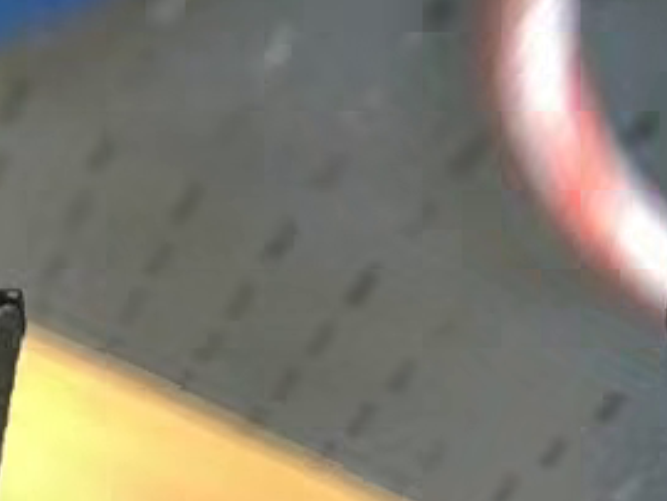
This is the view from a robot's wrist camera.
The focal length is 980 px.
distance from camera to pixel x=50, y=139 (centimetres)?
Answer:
Depth: 20.9 centimetres.
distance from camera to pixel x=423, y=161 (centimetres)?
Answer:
Depth: 19.6 centimetres.
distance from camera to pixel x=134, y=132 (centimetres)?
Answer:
Depth: 20.4 centimetres.
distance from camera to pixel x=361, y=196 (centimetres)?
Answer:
Depth: 20.5 centimetres.
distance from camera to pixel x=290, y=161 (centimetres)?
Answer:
Depth: 20.2 centimetres.
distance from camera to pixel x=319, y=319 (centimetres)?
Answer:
Depth: 23.4 centimetres.
